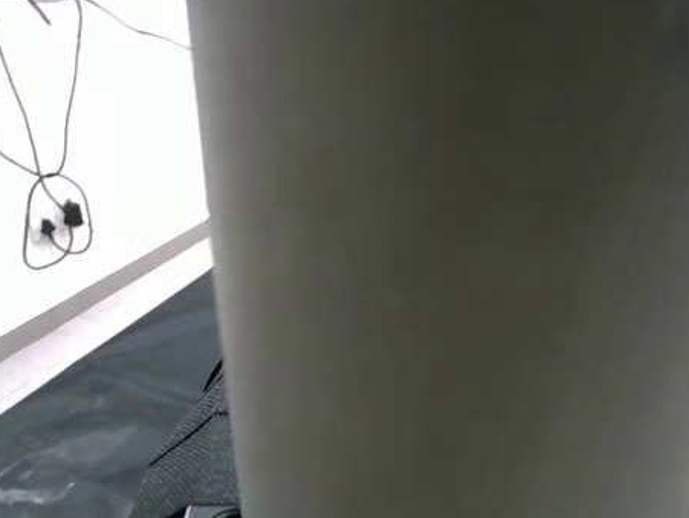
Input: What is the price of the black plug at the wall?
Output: The photo does not show what the plug costs.
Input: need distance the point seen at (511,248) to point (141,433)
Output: 27.9 centimeters
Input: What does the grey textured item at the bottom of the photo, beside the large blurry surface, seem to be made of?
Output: It appears to be woven fabric.
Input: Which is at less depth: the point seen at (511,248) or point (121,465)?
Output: the point seen at (511,248)
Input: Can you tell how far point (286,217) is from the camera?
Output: 4.8 centimeters
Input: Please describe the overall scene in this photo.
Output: A large, blurry grey surface fills most of the view and blocks the right side. To the left, dark cables hang in loops against a bright white wall, with black plugs near their lower ends. Below the wall are a pale ledge or skirting, a dark, shiny surface and part of a grey, textured item.
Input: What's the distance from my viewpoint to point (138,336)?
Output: 36.4 centimeters
